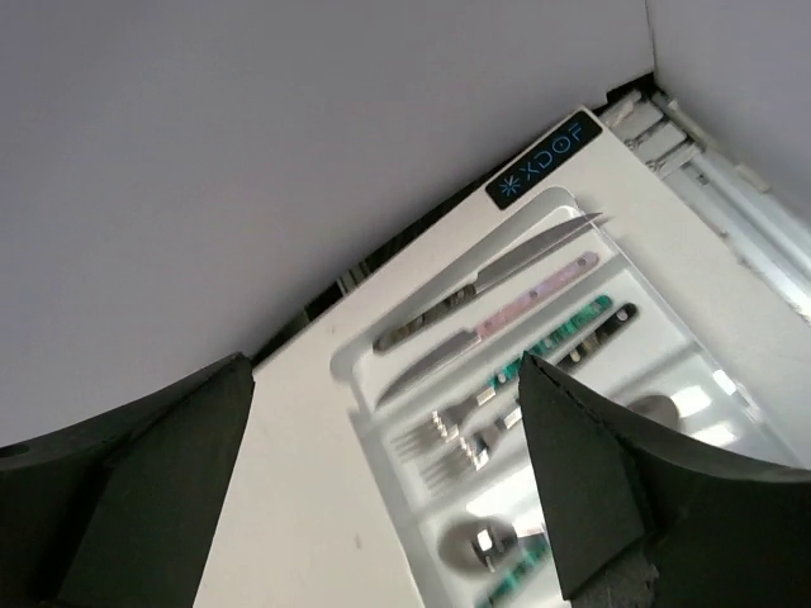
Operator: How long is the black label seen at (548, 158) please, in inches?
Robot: It's about 4.3 inches long.
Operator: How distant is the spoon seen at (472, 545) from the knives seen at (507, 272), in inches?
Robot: The distance is about 8.8 inches.
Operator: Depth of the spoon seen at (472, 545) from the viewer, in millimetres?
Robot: Somewhere near 390 millimetres.
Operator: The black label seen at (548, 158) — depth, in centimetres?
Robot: Its depth is about 43.9 centimetres.
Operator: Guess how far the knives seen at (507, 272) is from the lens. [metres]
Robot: 0.428 metres, roughly.
